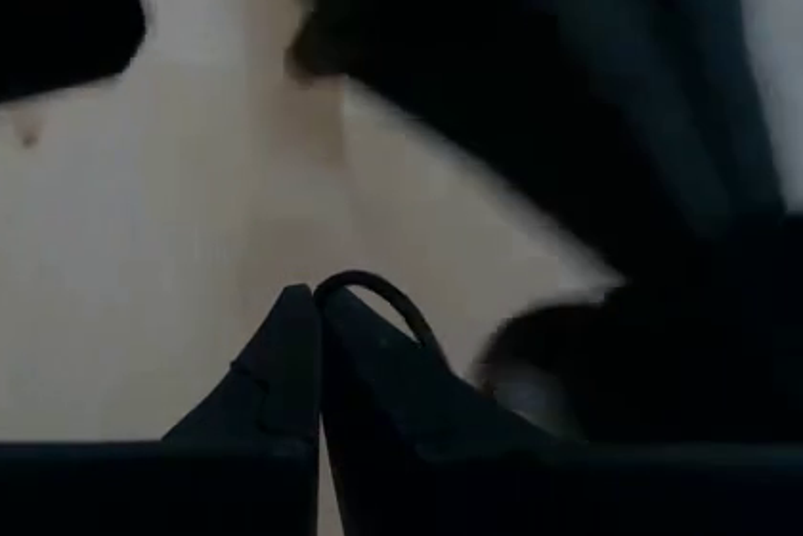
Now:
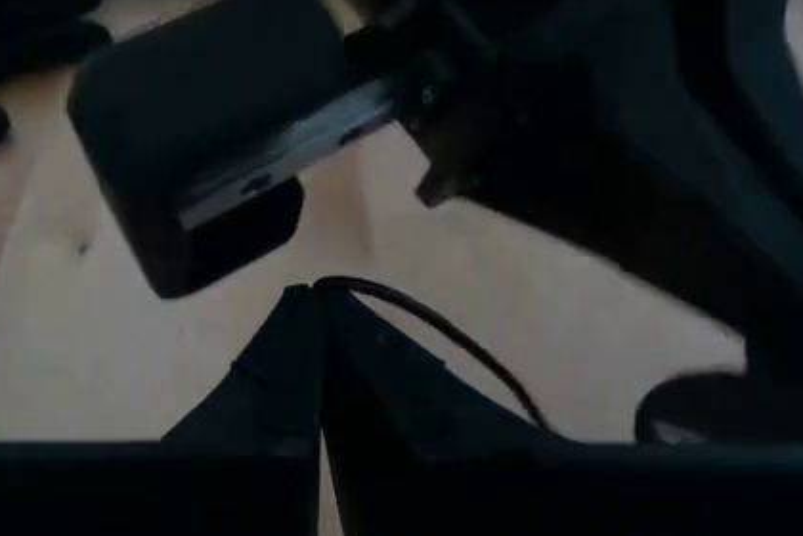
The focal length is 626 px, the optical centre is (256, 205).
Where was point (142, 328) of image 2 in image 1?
[91, 227]
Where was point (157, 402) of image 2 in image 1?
[105, 306]
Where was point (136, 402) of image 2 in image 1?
[82, 305]
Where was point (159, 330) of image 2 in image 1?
[110, 230]
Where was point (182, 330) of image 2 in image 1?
[135, 231]
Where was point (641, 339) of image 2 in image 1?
hidden
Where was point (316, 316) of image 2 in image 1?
on the gripper
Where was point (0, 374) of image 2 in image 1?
out of view
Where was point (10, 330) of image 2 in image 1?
out of view
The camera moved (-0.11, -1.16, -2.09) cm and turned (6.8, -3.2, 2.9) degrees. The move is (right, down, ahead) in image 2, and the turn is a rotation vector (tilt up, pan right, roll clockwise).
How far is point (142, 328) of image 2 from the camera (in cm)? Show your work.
Match in image 1: (91, 227)
Lens distortion: small
Without the rotation = (91, 227) rotated by (-6.8, 3.2, -2.9) degrees = (129, 309)
Parallax in y = 309 - 328 = -19 px
Pixels from centre = 309 - 205 = 104 px
Depth = (focal length * move down - pixels from centre * move ahead) / parallax = (626 * (-1.16) - 104 * (-2.09)) / (-19) = (-726.16 - (-217.36)) / (-19) = -508.8 / (-19) = 26.8 cm
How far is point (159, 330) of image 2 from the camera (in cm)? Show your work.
Match in image 1: (110, 230)
Lens distortion: small
Without the rotation = (110, 230) rotated by (-6.8, 3.2, -2.9) degrees = (148, 311)
Parallax in y = 311 - 330 = -19 px
Pixels from centre = 311 - 205 = 106 px
Depth = (focal length * move down - pixels from centre * move ahead) / parallax = (626 * (-1.16) - 106 * (-2.09)) / (-19) = (-726.16 - (-221.54)) / (-19) = -504.62 / (-19) = 26.6 cm
